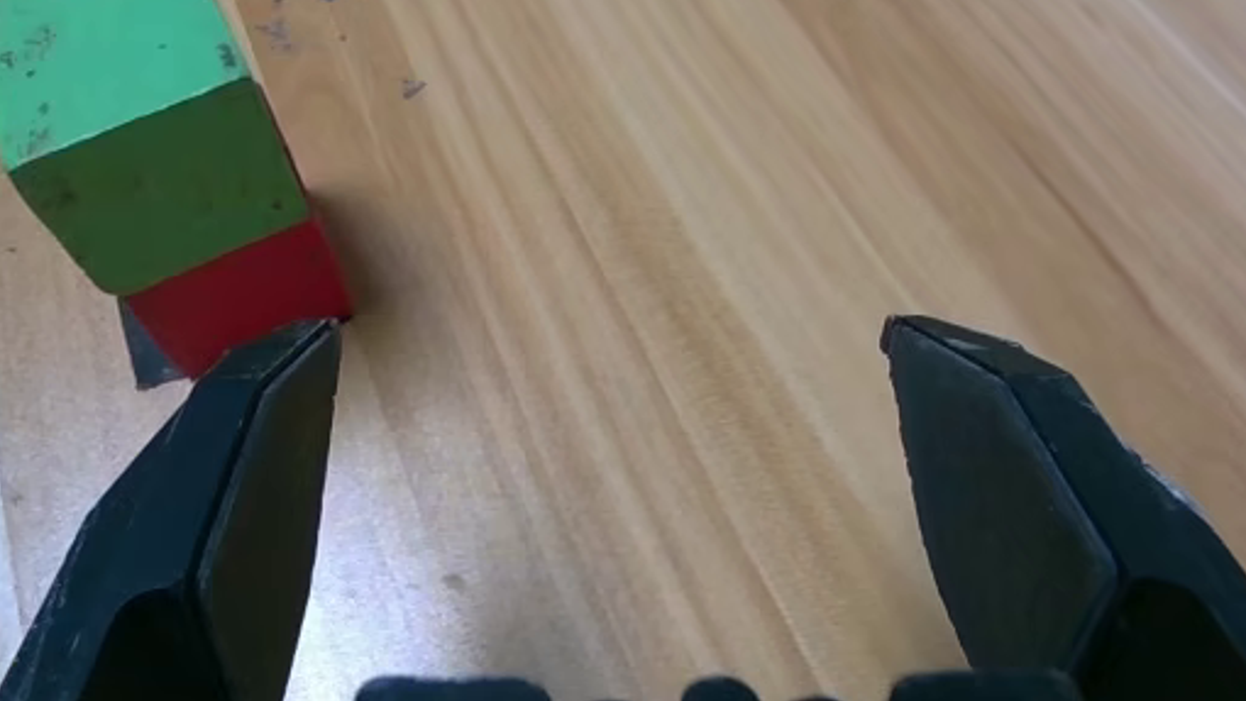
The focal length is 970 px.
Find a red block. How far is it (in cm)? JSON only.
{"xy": [272, 284], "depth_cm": 19.2}
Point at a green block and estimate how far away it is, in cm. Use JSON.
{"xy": [138, 138], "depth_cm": 14.7}
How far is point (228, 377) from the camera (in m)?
0.10
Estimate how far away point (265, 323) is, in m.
0.20
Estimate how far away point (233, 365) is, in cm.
10.4
